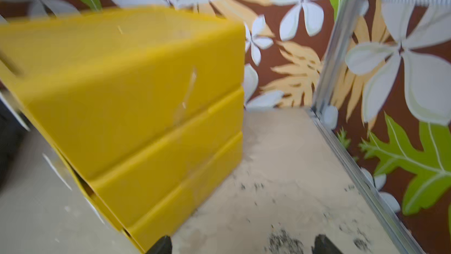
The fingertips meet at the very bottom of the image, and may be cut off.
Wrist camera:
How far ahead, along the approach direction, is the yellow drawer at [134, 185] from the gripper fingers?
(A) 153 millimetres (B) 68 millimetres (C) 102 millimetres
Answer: B
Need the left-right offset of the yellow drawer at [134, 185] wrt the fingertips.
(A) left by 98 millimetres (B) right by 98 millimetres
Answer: A
